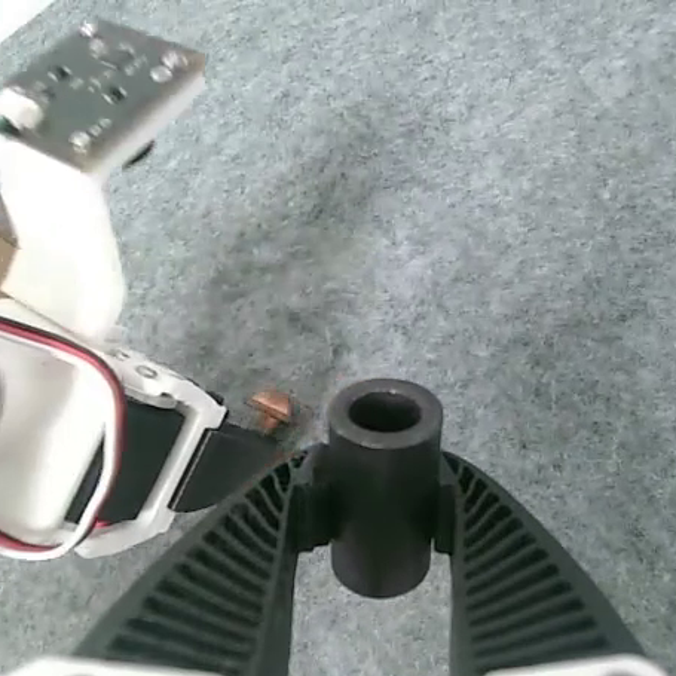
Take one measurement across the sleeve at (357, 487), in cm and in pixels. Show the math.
Real size: about 2.2 cm
Edges: (310, 486), (439, 490)
Size in the image = sqrt((439 - 310)^2 + (490 - 486)^2) = 129 px
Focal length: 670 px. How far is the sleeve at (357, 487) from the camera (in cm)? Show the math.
Depth = focal length * real size / size in the image = 670 * 2.2 / 129 = 11.4 cm
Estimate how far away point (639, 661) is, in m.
0.079
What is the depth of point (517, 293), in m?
0.251
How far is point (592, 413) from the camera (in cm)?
22.7
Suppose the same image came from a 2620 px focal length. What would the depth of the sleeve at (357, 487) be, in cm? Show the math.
Depth = focal length * real size / size in the image = 2620 * 2.2 / 129 = 44.7 cm
